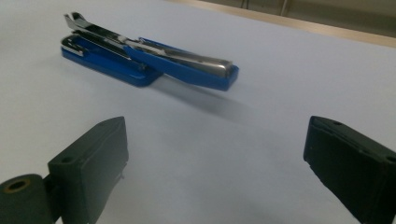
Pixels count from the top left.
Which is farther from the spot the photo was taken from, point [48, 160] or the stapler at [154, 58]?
stapler at [154, 58]
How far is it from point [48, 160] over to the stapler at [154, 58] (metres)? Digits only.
0.116
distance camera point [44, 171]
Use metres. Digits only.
0.139
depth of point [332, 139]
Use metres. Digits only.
0.080
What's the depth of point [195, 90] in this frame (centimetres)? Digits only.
20.3
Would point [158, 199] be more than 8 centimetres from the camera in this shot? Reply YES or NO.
YES
